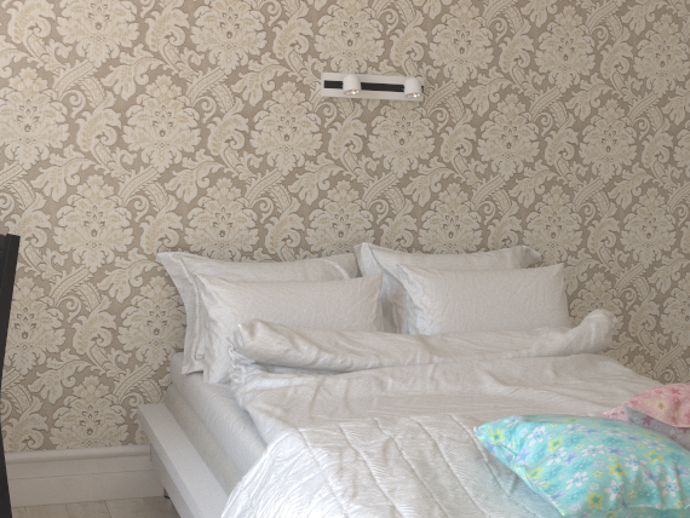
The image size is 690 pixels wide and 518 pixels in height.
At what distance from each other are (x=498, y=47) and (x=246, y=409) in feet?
4.98

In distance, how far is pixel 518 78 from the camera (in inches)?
134

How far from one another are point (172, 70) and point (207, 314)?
0.71m

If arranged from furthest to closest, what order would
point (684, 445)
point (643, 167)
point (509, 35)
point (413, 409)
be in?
point (643, 167)
point (509, 35)
point (413, 409)
point (684, 445)

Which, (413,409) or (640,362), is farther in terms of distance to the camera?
(640,362)

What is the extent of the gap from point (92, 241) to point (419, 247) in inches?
39.8

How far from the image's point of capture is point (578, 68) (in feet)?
11.4

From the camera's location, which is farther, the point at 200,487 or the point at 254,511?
the point at 200,487

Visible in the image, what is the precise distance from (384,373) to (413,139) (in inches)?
36.9

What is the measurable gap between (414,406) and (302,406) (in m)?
0.27

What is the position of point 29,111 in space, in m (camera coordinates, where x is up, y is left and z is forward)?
(0.40, 0.86, 2.89)

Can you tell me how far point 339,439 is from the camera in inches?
80.0

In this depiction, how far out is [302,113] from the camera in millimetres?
3161

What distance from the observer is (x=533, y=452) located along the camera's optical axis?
1.88 m

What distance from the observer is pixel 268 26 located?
3.09 meters

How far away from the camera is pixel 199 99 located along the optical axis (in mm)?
3046

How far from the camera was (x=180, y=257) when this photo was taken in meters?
3.06

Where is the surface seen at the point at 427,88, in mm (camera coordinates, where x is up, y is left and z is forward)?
(526, -256, 3290)

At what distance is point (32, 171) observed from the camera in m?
2.92

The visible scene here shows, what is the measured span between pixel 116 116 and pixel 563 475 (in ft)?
5.70

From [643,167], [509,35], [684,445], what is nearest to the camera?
[684,445]

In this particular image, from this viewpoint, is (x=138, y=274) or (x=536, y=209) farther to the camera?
(x=536, y=209)

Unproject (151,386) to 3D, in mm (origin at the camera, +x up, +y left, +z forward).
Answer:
(-373, 565, 3124)
